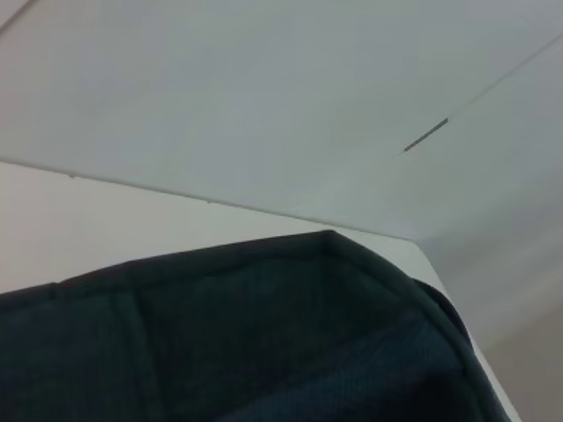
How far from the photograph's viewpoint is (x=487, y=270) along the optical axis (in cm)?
116.0

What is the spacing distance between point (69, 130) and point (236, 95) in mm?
97

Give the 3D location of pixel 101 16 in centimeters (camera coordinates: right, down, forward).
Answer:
(-8.2, -8.9, 40.1)

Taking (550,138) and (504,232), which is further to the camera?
(504,232)

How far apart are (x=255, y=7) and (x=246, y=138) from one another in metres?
0.133

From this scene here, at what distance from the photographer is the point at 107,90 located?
45.3cm

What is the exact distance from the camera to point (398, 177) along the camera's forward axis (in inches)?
28.86

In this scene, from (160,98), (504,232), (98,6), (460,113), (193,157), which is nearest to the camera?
(98,6)

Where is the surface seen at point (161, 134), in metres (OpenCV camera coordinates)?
(-0.070, -0.045, 0.514)

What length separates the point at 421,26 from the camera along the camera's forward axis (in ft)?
1.728

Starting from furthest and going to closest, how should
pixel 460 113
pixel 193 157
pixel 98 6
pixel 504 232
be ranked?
1. pixel 504 232
2. pixel 460 113
3. pixel 193 157
4. pixel 98 6

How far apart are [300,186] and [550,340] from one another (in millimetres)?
1139

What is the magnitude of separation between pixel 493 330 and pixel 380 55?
1.150 meters

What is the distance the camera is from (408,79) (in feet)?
1.909

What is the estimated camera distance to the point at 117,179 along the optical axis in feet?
1.768

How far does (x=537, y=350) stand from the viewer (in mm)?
1667

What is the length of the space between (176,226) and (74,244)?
0.099 m

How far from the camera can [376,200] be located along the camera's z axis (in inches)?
29.93

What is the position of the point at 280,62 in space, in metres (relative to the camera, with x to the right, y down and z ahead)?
(-0.001, -0.085, 0.496)

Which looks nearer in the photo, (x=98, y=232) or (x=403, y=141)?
(x=98, y=232)

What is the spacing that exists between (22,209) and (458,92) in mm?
325

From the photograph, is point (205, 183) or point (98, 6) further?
point (205, 183)

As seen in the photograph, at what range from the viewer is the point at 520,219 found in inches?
39.72
